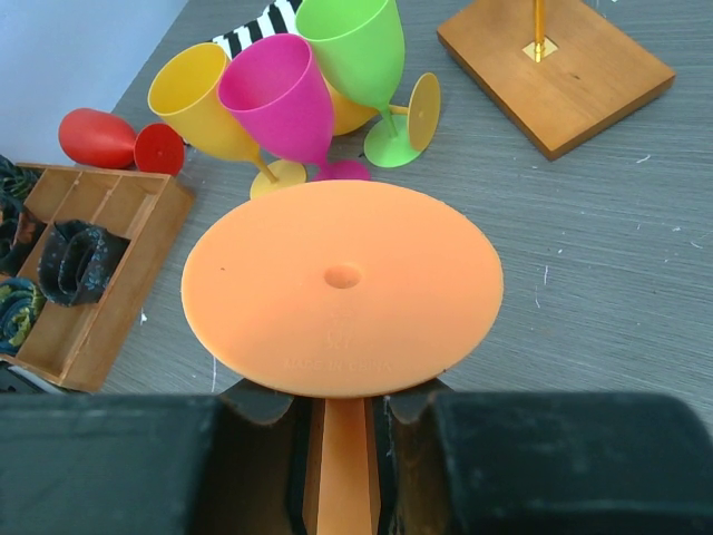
Of the two, point (196, 342) and point (552, 201), which one is farther back? Return JSON. -> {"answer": "point (196, 342)"}
How far from the camera would you say point (330, 166) is? [m] Return JSON. -> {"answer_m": 0.497}
How far from the camera would you say point (59, 64) is? [m] Return JSON. -> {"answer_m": 0.696}
